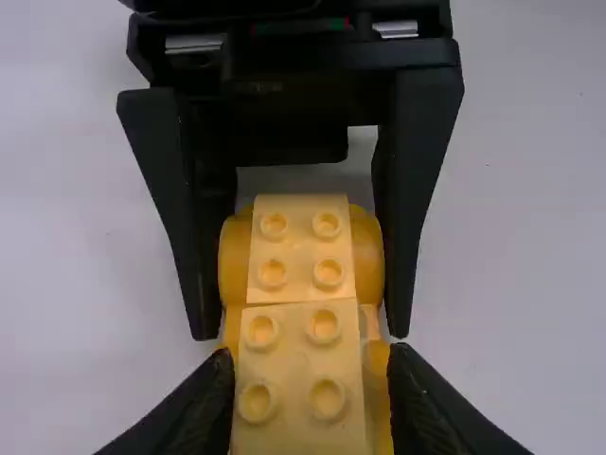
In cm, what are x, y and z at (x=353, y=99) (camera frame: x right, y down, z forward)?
(1.4, -4.3, 12.0)

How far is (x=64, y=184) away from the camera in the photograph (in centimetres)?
17.7

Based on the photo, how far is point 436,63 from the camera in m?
0.103

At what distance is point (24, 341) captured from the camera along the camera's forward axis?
0.138 metres

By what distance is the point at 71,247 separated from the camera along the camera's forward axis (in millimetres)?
159

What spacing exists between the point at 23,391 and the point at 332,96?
14.8cm

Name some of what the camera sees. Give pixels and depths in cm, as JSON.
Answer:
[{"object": "yellow block", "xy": [300, 355], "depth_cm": 9.4}]

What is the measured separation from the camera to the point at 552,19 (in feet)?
0.850

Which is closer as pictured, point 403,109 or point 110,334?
point 403,109

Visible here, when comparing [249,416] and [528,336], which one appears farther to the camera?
[528,336]

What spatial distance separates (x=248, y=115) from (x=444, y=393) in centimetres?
10.9

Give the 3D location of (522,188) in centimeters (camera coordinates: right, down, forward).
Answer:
(10.4, -2.1, 18.1)

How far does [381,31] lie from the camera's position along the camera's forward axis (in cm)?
10.8

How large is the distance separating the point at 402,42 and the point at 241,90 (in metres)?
0.050

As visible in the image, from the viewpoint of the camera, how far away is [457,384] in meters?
0.134

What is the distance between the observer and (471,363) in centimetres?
13.7

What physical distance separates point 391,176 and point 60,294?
138 millimetres

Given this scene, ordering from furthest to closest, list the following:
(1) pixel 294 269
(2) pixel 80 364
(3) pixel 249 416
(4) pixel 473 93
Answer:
(4) pixel 473 93, (2) pixel 80 364, (1) pixel 294 269, (3) pixel 249 416
